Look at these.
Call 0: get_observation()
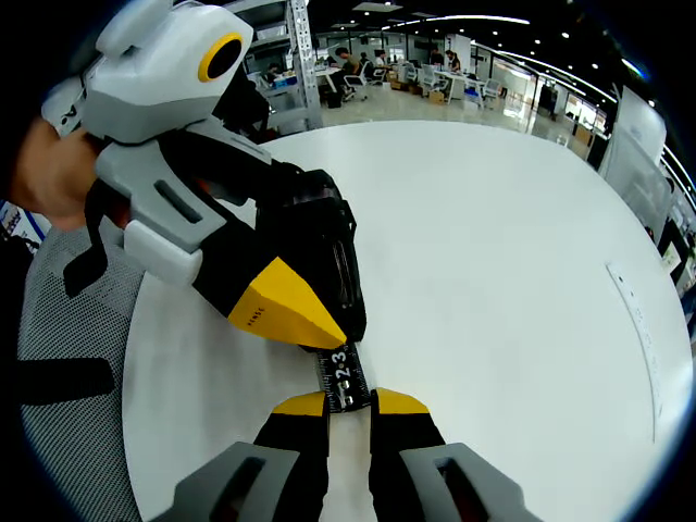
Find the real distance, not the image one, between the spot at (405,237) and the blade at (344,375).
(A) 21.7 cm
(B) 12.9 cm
B

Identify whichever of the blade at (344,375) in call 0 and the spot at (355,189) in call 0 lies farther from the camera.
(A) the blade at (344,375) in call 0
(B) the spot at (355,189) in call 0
B

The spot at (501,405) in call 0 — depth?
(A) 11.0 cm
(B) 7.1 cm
A

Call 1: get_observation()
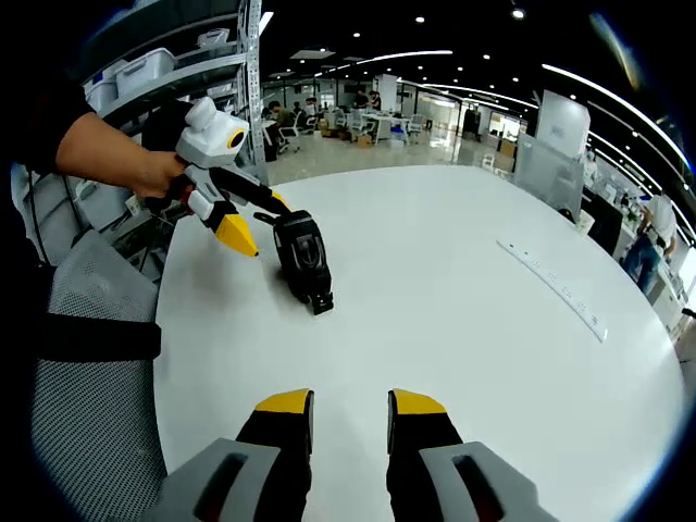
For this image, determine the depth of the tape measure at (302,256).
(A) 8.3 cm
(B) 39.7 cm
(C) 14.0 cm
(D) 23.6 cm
D

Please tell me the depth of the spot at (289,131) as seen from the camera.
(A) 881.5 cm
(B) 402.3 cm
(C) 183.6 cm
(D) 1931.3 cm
B

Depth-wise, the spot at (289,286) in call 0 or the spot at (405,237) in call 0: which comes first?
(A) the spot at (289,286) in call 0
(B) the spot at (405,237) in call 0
A

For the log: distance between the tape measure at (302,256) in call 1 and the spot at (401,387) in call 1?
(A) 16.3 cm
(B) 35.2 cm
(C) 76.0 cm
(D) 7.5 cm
A

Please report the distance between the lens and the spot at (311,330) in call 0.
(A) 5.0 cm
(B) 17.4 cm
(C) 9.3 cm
C

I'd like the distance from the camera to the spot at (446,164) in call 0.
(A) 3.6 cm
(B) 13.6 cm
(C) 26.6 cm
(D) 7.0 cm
C

